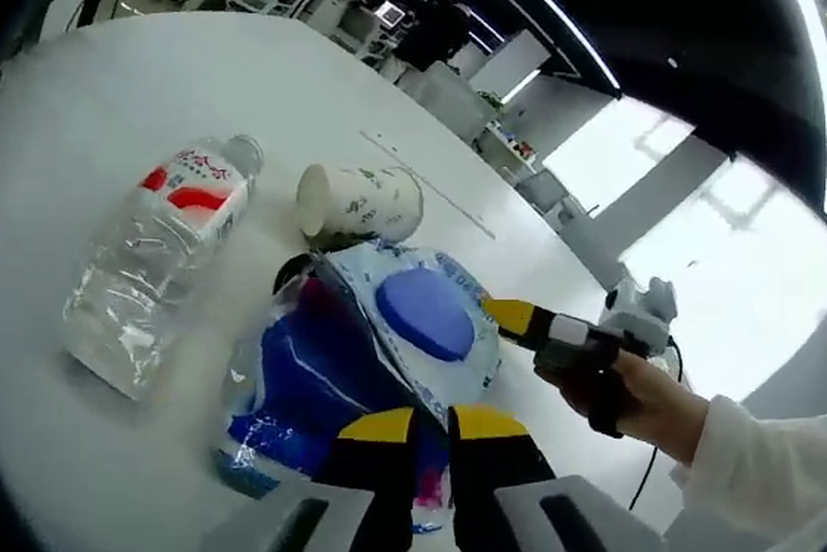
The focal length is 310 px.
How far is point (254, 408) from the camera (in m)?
0.099
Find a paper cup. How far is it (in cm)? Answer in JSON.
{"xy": [357, 202], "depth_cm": 20.3}
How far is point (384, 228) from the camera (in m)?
0.223
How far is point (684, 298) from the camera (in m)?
1.899
